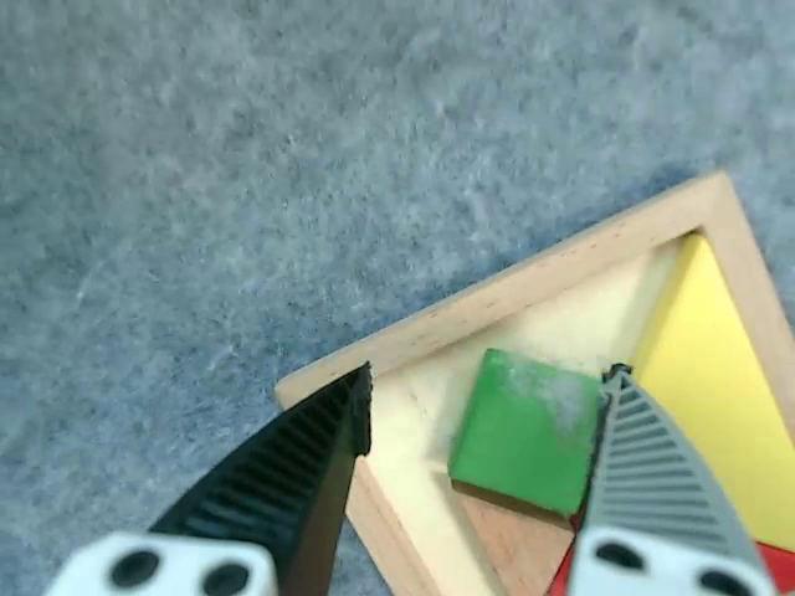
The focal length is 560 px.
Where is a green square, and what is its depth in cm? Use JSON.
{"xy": [526, 440], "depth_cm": 14.2}
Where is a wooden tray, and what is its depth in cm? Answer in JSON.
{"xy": [573, 307], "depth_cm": 14.3}
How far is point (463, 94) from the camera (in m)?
0.14
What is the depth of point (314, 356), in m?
0.15
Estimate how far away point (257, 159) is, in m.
0.14
